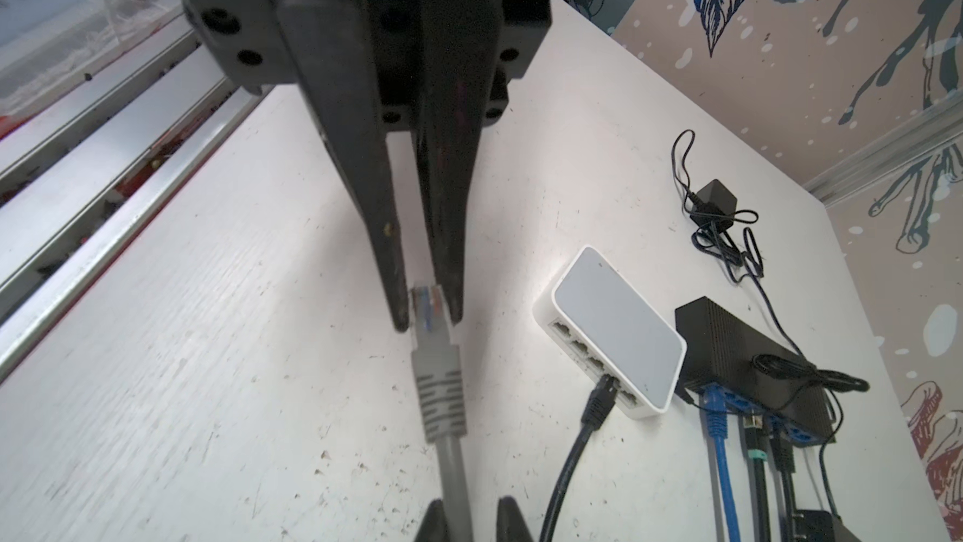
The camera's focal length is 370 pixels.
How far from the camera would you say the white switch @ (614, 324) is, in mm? approx. 243 mm
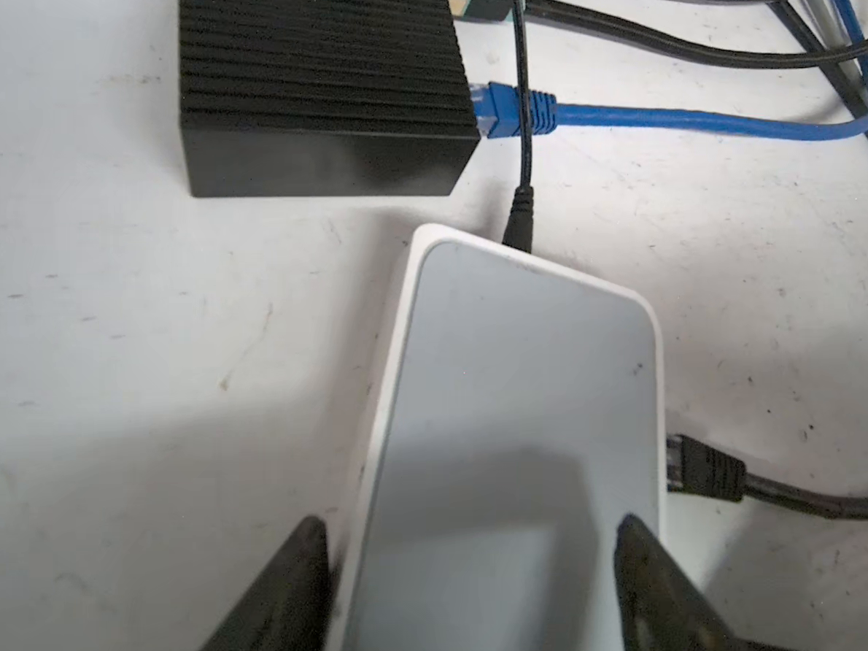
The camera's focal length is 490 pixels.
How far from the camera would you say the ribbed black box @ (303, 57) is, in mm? approx. 111 mm
